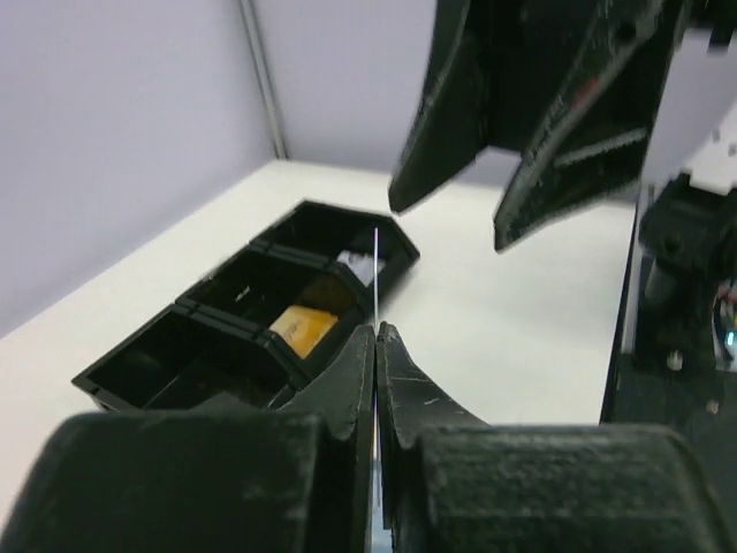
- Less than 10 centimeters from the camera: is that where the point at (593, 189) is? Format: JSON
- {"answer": false}
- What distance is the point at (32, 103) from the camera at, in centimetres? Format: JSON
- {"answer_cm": 58.5}
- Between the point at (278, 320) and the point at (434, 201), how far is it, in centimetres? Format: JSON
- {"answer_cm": 35.6}
